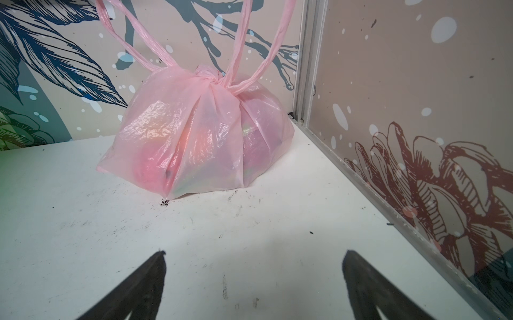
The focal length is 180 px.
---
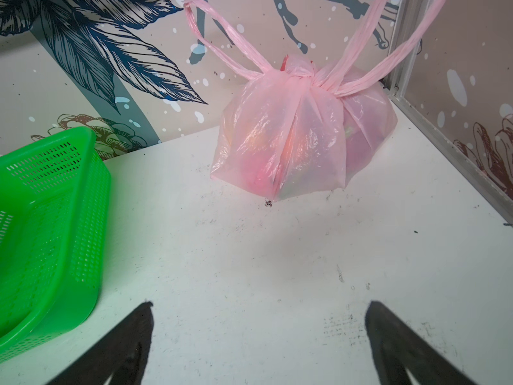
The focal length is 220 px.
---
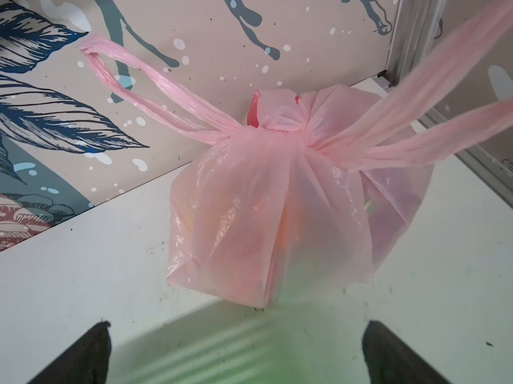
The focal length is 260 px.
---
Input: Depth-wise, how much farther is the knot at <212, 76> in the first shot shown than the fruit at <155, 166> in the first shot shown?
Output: 3.8 centimetres.
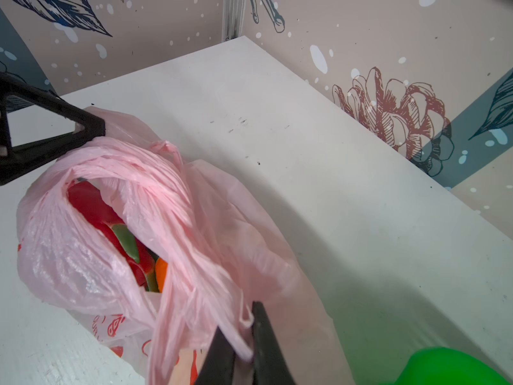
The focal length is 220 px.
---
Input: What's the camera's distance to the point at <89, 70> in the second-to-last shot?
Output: 29.6 centimetres.
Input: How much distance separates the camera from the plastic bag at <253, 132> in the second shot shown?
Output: 29.2 centimetres.
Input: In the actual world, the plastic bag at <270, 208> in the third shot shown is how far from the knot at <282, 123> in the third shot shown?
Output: 7.2 centimetres.
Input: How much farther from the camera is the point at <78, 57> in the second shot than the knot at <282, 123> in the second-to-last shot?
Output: 17.0 centimetres.
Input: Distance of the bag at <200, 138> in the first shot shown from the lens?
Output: 23.4 centimetres.
